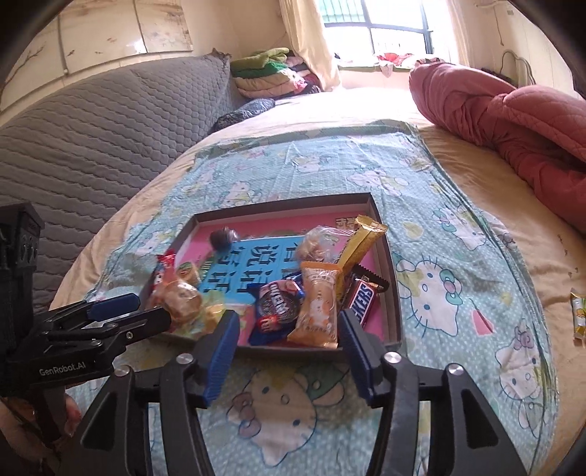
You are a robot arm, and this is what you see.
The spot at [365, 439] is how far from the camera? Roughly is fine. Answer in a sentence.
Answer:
From the look of it, the spot at [365, 439] is 12 cm from the camera.
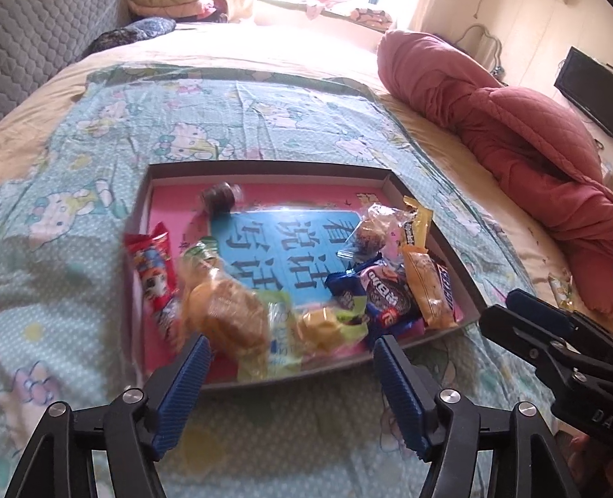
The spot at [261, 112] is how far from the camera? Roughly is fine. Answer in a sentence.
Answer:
From the look of it, the spot at [261, 112] is 45 cm from the camera.
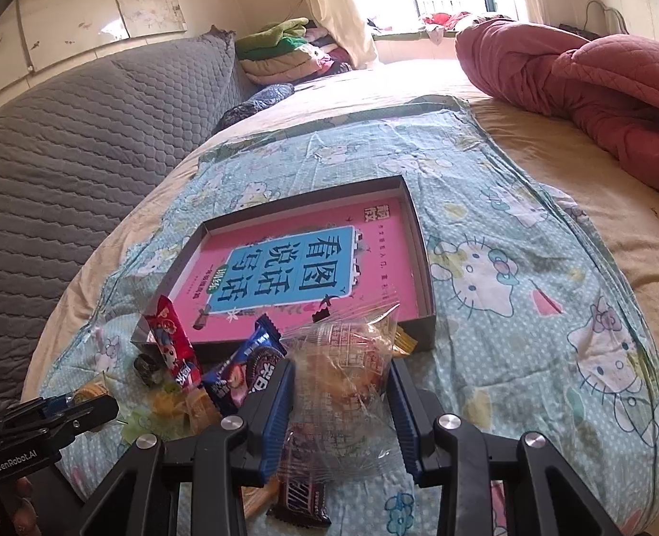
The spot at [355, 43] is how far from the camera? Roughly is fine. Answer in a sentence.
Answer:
From the look of it, the spot at [355, 43] is 188 cm from the camera.
